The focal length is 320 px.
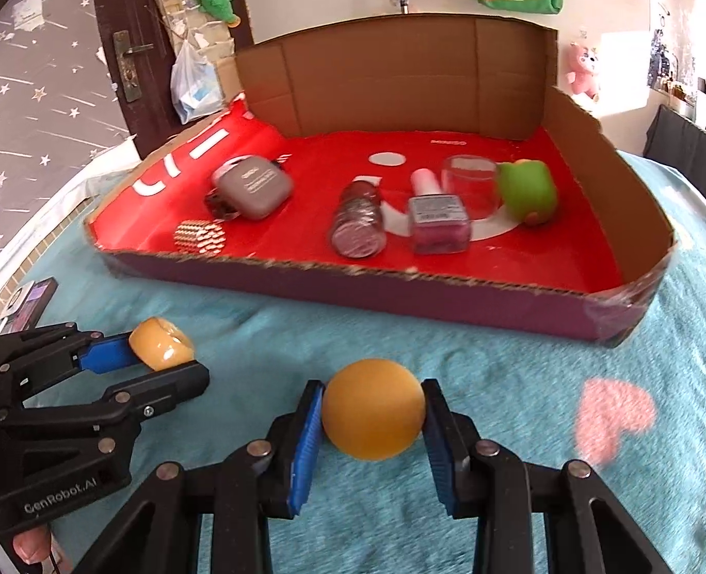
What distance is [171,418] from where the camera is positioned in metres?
0.13

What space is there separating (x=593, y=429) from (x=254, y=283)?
17.5 centimetres

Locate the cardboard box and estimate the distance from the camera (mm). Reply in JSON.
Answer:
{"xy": [349, 281], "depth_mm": 128}

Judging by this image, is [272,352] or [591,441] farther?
[272,352]

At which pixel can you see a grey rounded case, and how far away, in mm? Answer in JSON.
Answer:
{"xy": [254, 191], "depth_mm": 218}

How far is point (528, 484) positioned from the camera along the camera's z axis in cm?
5.5

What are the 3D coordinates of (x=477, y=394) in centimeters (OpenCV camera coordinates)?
(5.1, 4.4, 11.8)

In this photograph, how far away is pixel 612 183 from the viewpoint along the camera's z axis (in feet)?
0.38

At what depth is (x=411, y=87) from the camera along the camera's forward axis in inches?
11.21

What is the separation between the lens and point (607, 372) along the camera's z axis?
109 millimetres

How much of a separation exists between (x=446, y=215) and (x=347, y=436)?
0.411 feet

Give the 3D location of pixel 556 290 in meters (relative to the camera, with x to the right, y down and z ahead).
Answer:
(0.071, 0.000, 0.095)

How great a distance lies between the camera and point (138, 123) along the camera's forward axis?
28.29 inches

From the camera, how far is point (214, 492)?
0.06 metres

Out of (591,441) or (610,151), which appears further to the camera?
(610,151)

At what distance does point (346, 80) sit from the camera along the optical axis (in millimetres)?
299

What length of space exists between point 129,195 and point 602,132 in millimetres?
356

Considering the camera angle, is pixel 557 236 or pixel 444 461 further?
pixel 557 236

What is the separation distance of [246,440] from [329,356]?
0.178 feet

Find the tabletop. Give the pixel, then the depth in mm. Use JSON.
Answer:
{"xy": [576, 424], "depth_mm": 98}
